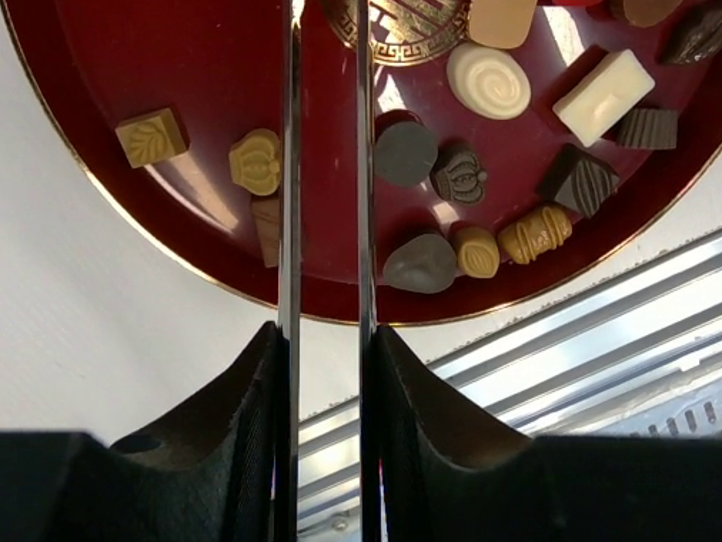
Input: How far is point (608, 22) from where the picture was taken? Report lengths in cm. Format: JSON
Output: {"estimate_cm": 23.4}
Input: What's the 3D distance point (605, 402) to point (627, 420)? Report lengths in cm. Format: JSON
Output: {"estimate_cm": 2.0}
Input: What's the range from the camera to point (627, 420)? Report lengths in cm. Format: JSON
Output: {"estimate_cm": 33.5}
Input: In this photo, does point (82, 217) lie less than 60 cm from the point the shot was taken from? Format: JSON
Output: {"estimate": true}
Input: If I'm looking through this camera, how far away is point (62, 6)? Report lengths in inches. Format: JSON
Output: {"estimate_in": 8.6}
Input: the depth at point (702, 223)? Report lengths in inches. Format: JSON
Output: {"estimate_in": 11.2}
